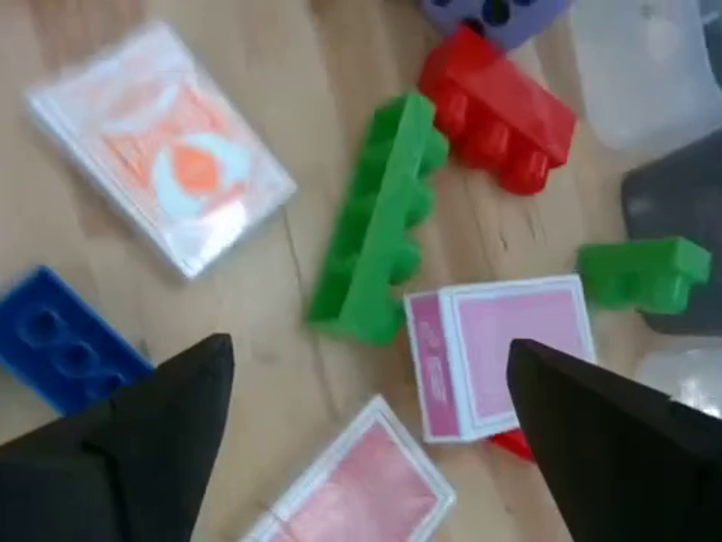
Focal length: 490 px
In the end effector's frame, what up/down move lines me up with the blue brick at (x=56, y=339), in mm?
down: 27
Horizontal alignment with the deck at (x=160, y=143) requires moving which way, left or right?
left
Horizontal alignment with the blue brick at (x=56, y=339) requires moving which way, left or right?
left
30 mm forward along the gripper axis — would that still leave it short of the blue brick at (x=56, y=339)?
yes
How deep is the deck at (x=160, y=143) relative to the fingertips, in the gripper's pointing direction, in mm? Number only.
108
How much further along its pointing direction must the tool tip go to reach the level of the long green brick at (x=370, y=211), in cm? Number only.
12.8
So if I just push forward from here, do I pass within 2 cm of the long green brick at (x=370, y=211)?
yes
